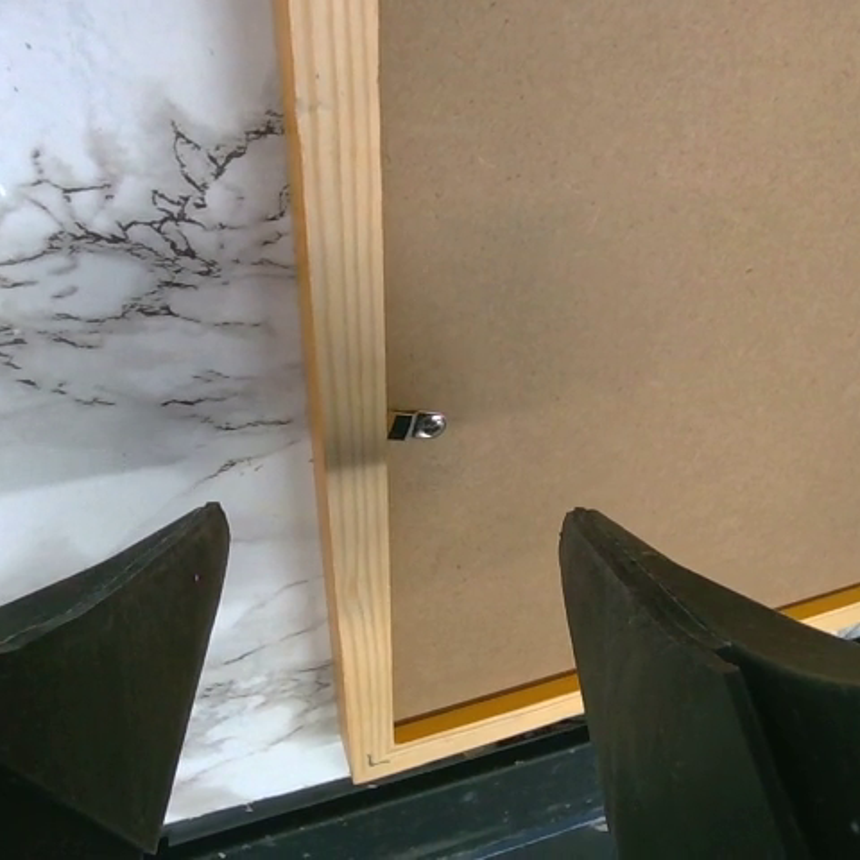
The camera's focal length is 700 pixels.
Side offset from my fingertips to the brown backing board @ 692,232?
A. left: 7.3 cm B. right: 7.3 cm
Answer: B
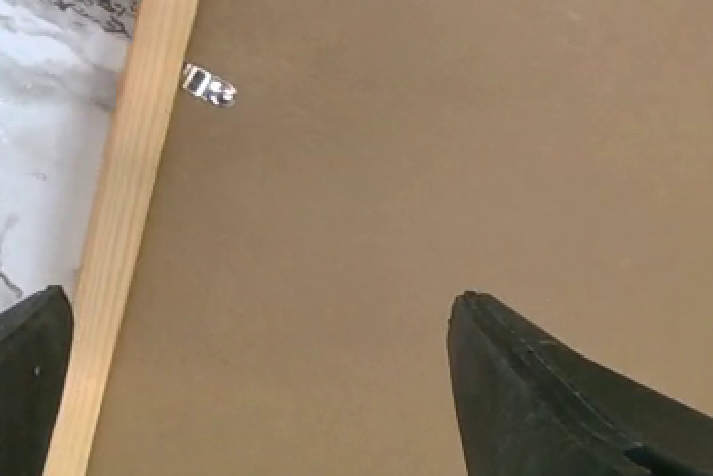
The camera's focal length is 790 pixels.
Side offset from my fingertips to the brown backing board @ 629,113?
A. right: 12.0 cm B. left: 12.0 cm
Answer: A
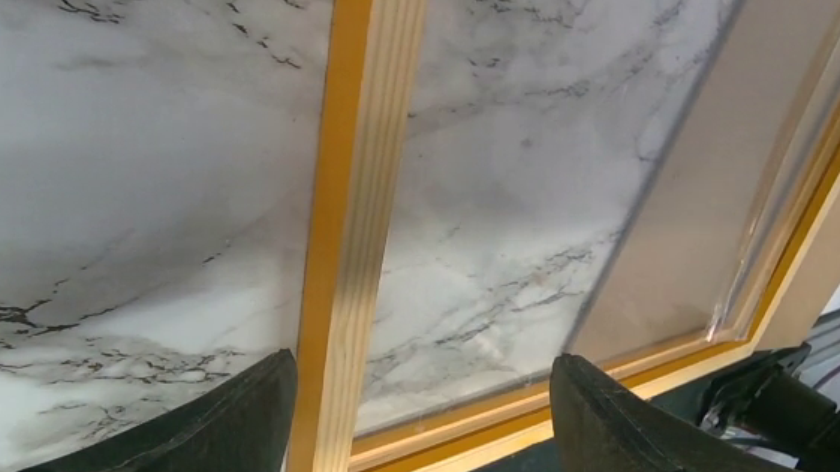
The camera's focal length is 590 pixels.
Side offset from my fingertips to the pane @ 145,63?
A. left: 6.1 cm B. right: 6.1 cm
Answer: A
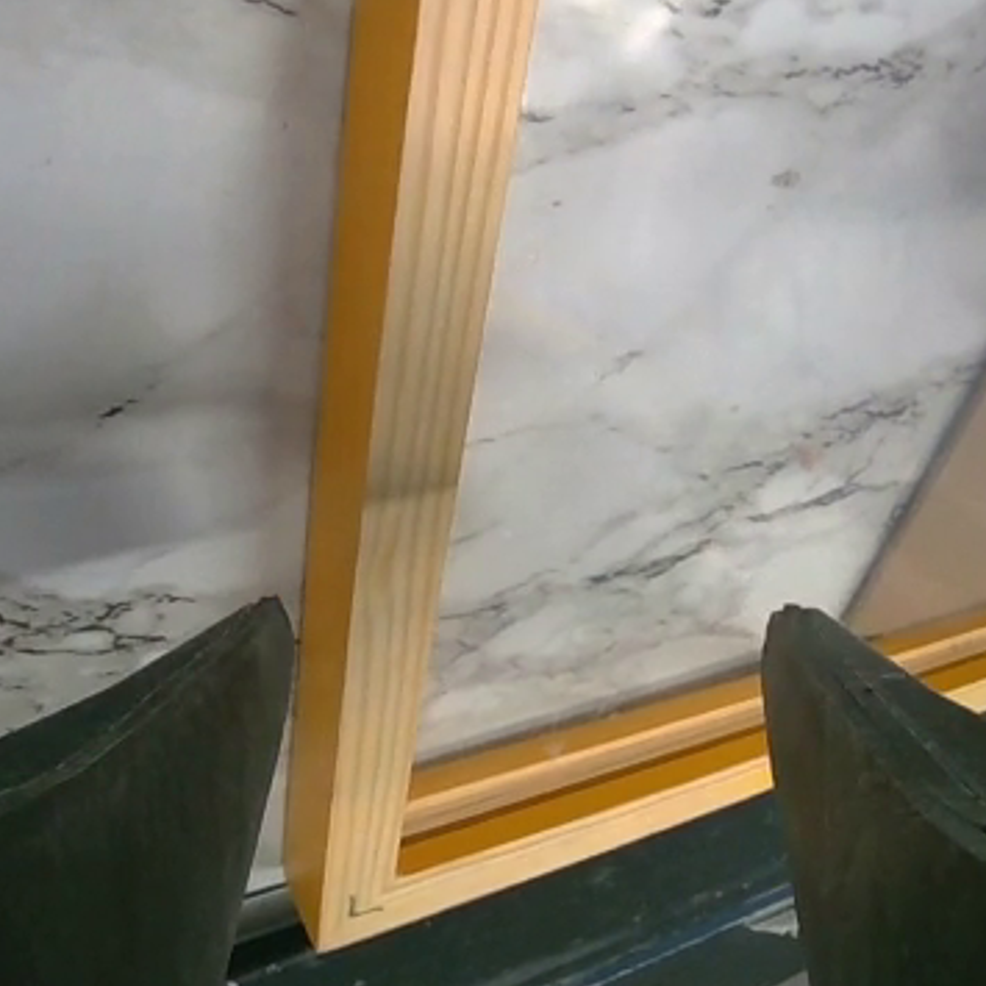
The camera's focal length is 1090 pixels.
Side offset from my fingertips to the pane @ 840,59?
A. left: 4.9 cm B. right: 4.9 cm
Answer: B
